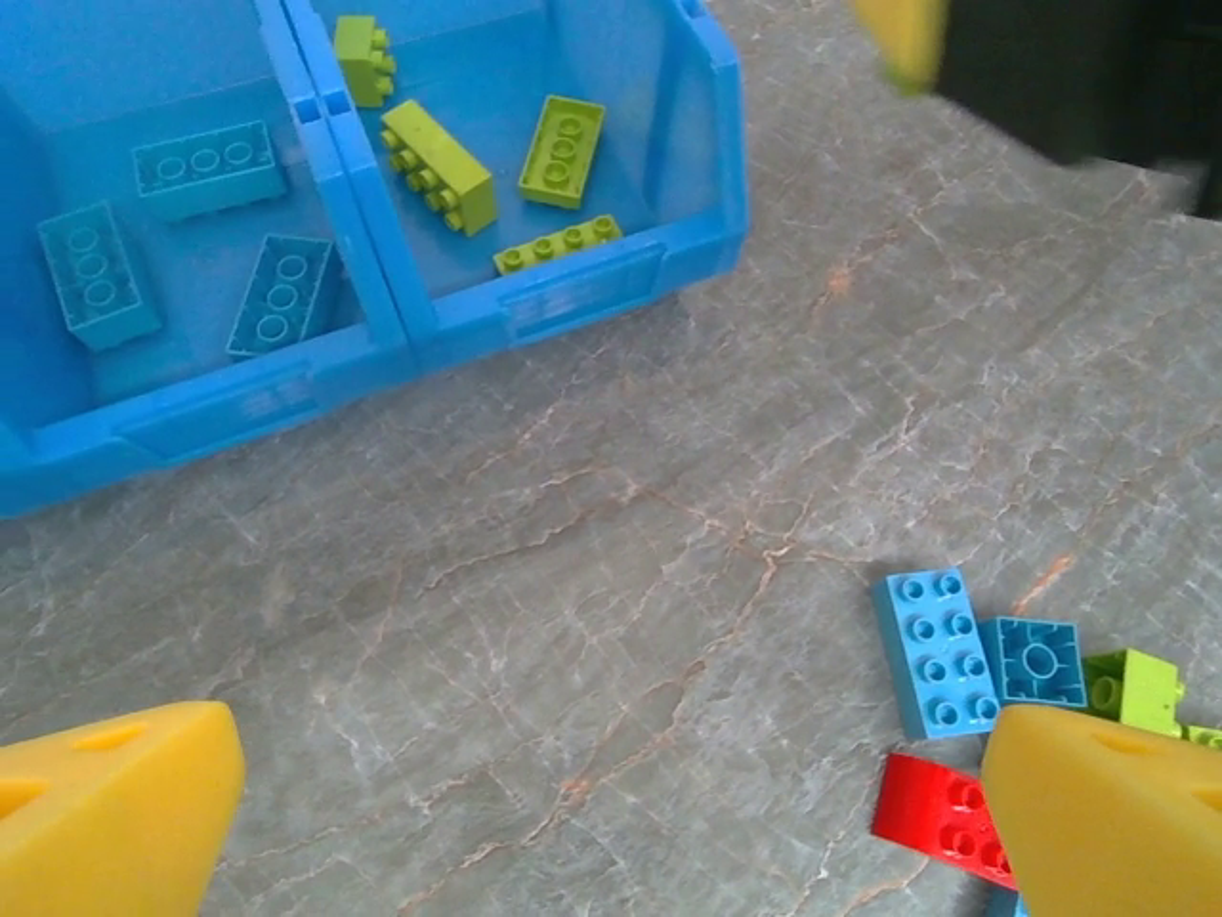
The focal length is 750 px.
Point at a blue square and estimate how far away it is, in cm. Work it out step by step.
Pixel: (1033, 658)
Edges: (988, 662), (1079, 662)
Size in the image = 1079 - 988 = 91 px
Real size ~ 3.6 cm
Depth = focal length * real size / size in the image = 750 * 3.6 / 91 = 29.7 cm
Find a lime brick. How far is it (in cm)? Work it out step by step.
Pixel: (443, 172)
Edges: (385, 115), (491, 221)
Size in the image = sqrt((491 - 385)**2 + (221 - 115)**2) = 150 px
Real size ~ 7.1 cm
Depth = focal length * real size / size in the image = 750 * 7.1 / 150 = 35.5 cm
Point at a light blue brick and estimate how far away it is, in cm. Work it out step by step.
Pixel: (218, 170)
Edges: (139, 188), (273, 158)
Size in the image = sqrt((273 - 139)**2 + (188 - 158)**2) = 137 px
Real size ~ 6.3 cm
Depth = focal length * real size / size in the image = 750 * 6.3 / 137 = 34.5 cm
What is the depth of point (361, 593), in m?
0.31
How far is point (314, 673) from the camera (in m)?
0.30
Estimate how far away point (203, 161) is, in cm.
36.5
